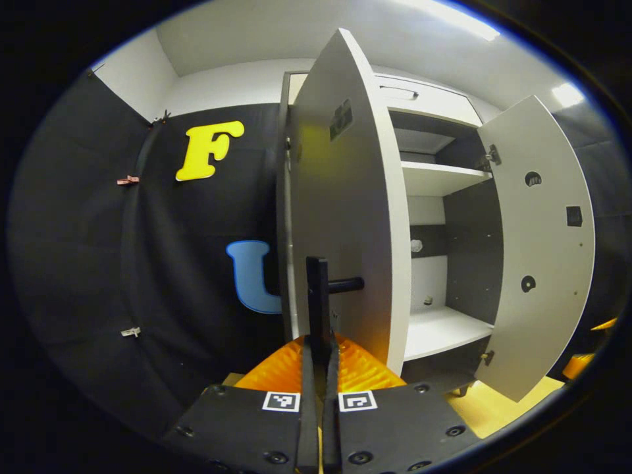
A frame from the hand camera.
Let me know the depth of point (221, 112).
74.4 cm

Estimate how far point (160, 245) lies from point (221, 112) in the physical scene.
71.8 cm

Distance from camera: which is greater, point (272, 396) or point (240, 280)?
point (240, 280)

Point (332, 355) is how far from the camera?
9.8 cm

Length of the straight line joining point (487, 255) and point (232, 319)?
87.6 cm

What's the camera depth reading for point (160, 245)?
65.2 cm

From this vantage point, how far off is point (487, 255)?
42.9 cm

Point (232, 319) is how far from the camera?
69.5 cm

